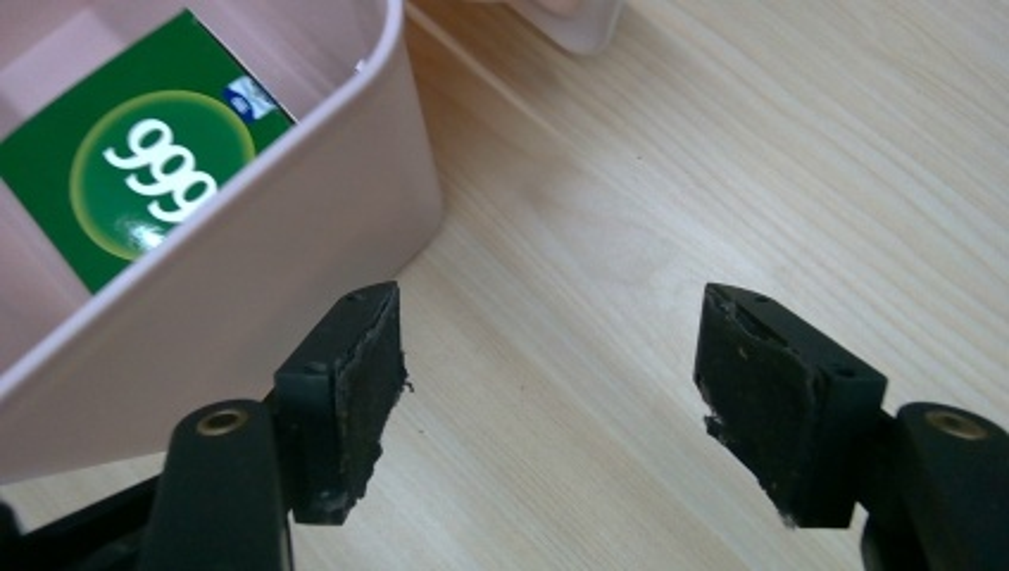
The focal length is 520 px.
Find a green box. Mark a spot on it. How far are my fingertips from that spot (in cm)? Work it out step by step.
Where the fingertips would meet: at (544, 315), depth ~ 11.2 cm
Green box: at (127, 153), depth ~ 15.2 cm
Forward = object depth - fingertip depth = 15.2 - 11.2 = 4.0 cm
Right of the fingertips ~ -12.0 cm
Down from the fingertips ~ -4.5 cm
Total distance = sqrt(forward**2 + right**2 + down**2) = sqrt(4.0**2 + (-12.0)**2 + (-4.5)**2) = 13.4 cm
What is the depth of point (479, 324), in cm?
22.0
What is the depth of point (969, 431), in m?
0.064
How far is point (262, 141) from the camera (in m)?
0.152
